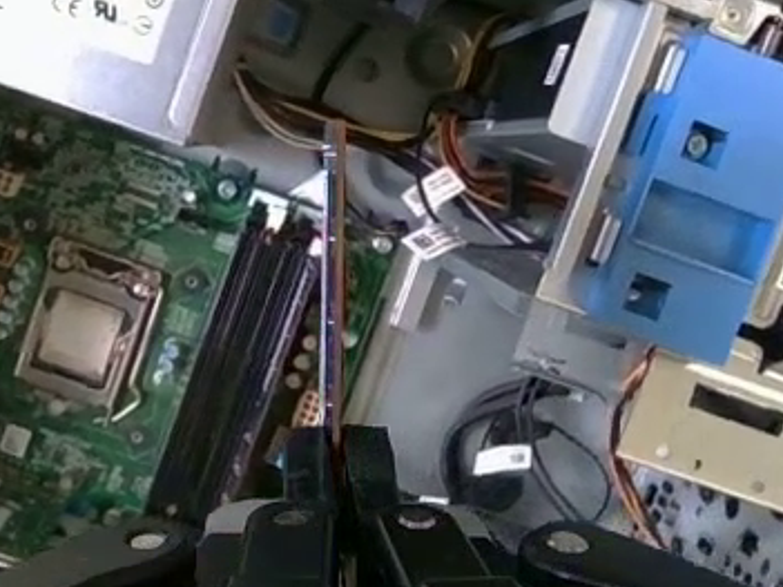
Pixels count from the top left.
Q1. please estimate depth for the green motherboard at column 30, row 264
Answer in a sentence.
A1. The depth is 38.8 centimeters.

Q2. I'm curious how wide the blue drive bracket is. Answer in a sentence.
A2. It's about 4.4 centimeters across.

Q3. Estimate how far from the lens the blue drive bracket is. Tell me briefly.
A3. Close to 23.7 centimeters.

